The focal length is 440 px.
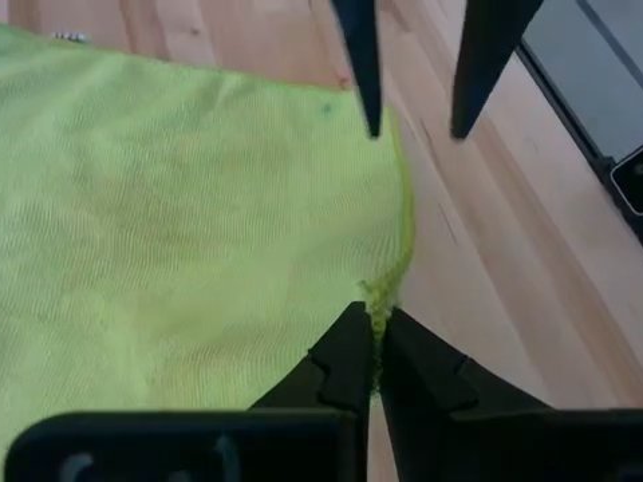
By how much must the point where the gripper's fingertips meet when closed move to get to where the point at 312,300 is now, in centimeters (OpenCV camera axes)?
(-1.8, 1.5, 14.6)

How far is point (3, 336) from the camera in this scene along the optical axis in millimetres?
217

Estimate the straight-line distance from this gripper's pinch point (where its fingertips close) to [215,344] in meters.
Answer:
0.148

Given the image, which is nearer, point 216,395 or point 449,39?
point 216,395

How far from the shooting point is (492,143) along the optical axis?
34.2 centimetres

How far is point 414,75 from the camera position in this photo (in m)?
0.359

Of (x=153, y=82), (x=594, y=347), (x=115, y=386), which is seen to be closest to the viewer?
(x=115, y=386)

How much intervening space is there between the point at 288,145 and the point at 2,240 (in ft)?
0.581

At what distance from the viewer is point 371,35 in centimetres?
13.6

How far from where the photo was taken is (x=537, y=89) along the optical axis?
0.383m

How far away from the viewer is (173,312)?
0.238 m

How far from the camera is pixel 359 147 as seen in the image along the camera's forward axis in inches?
12.35

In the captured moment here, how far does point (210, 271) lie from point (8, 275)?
0.103 m

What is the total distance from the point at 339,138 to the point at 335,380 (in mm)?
266

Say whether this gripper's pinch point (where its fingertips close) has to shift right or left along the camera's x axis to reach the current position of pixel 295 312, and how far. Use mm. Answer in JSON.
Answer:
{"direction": "left", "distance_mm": 28}

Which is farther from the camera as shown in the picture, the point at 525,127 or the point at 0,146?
the point at 525,127

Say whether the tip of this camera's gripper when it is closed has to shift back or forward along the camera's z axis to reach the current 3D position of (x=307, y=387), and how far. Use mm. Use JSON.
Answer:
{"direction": "back", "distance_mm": 45}

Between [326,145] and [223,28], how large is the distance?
13.0 cm

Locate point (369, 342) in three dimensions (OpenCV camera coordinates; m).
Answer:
(0.009, 0.019, 0.082)

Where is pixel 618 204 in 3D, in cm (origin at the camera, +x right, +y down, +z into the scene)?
(23.5, -2.9, 33.5)

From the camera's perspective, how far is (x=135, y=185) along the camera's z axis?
0.267m

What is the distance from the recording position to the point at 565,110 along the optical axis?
0.375 m

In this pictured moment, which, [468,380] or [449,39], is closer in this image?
[468,380]

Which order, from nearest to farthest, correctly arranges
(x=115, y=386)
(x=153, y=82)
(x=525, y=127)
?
(x=115, y=386) < (x=153, y=82) < (x=525, y=127)

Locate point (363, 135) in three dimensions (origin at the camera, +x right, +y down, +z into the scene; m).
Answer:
(0.031, -0.077, 0.320)

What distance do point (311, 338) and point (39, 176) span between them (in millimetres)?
186

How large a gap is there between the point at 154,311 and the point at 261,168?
0.114m
